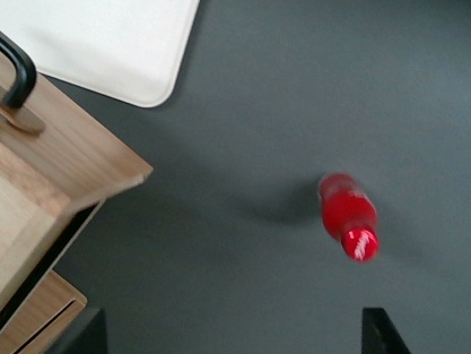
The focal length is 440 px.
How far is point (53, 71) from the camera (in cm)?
52.8
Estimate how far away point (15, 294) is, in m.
0.306
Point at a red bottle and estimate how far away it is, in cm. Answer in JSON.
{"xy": [348, 210], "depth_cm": 39.1}
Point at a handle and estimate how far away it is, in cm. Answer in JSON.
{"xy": [22, 87], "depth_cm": 26.3}
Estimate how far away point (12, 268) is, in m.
0.272
